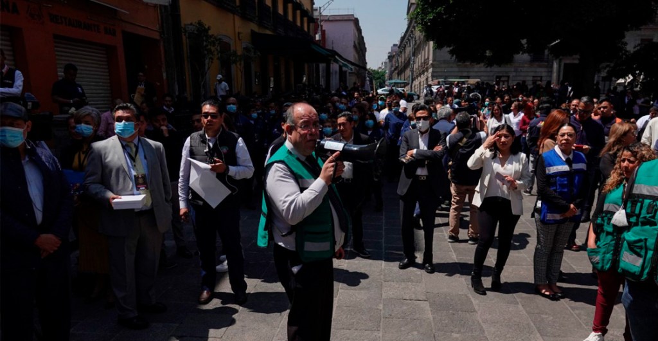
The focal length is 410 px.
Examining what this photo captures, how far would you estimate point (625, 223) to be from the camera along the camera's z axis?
2.52 metres

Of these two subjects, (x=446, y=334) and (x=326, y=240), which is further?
(x=446, y=334)

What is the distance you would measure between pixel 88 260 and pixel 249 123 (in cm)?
372

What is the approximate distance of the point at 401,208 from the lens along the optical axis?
15.1ft

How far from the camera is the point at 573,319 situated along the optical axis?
356cm

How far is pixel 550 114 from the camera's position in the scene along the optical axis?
4.53 meters

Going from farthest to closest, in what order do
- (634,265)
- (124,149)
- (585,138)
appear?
(585,138), (124,149), (634,265)

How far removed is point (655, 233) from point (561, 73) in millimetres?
44859

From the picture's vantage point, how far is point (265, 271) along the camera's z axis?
4.54m

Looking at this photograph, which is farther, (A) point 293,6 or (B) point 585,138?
(A) point 293,6

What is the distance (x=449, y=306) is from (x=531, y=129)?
4863 millimetres

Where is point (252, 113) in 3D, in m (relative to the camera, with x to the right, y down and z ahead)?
(-1.48, -1.10, 7.93)

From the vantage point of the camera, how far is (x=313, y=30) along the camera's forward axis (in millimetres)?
37781

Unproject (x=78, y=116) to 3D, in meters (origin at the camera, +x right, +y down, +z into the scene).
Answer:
(-2.23, -0.48, 3.63)

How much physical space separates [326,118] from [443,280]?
10.4ft

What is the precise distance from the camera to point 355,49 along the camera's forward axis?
69125mm

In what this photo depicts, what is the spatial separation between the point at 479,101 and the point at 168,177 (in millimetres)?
11304

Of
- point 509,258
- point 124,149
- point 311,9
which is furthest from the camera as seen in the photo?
point 311,9

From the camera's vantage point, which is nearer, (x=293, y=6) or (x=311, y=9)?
(x=293, y=6)

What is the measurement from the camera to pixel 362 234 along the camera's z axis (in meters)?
5.22

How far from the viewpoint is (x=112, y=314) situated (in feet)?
11.9

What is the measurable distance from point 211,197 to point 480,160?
103 inches

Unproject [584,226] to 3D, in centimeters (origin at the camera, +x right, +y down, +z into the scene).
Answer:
(377, 82, 604)
